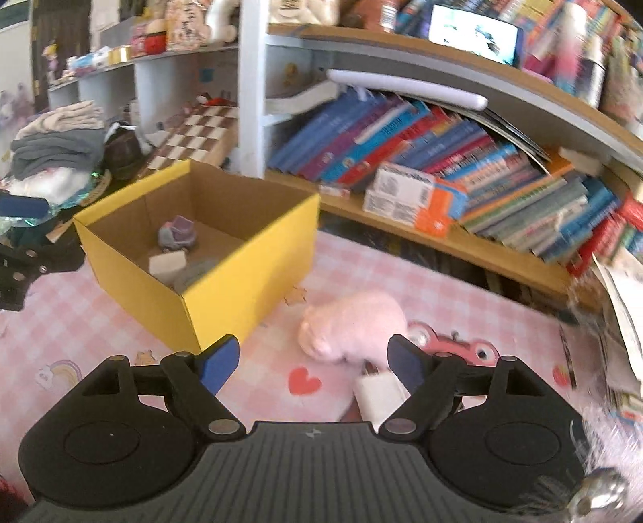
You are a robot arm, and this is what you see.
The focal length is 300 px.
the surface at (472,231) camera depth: 0.466 m
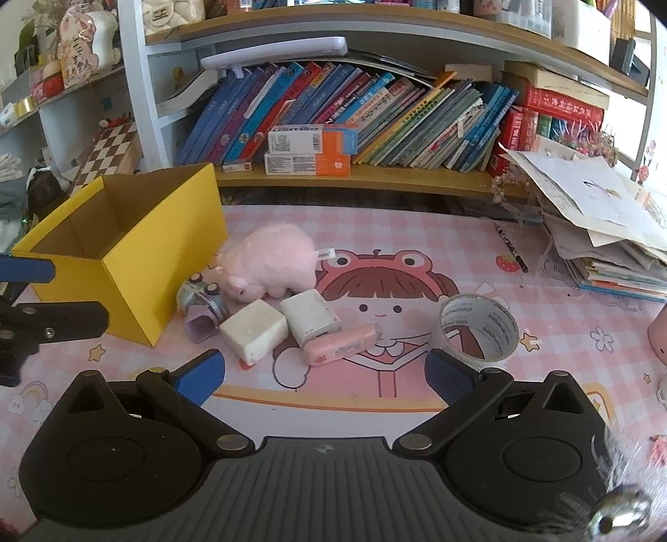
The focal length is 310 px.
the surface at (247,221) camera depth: 0.477 m
